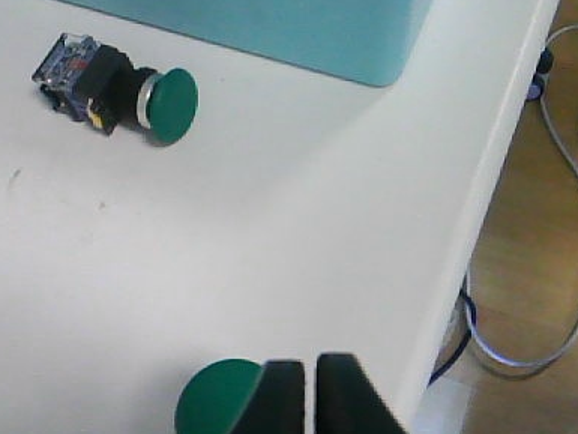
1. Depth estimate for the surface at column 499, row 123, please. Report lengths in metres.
0.372 metres
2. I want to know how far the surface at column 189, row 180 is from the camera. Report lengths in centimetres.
37.7 centimetres
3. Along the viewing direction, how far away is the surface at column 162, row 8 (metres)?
0.401 metres
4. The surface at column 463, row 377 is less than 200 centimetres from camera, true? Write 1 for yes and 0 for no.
1
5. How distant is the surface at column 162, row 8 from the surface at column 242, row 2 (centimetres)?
5.9 centimetres
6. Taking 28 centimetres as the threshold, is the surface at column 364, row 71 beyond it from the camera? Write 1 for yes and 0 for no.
1
